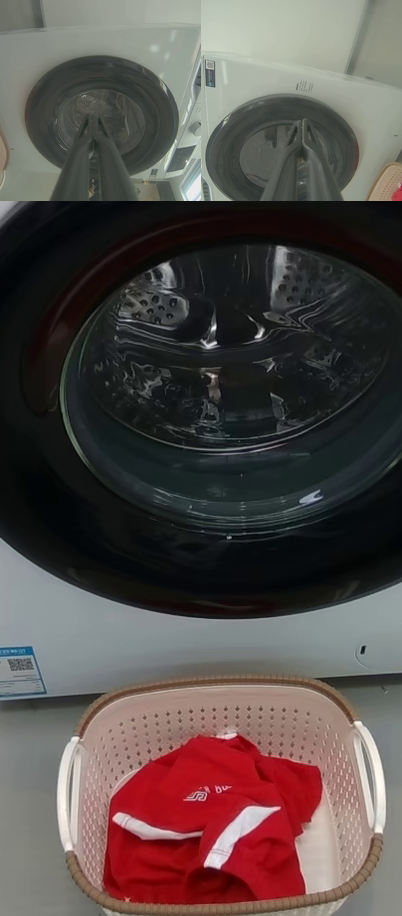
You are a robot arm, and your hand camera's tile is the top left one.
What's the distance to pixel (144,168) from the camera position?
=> 483mm
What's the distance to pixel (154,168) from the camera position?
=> 550mm
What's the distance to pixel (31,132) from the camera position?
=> 455mm
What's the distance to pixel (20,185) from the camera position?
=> 746mm
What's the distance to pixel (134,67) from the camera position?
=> 358mm
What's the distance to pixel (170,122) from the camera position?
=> 402mm
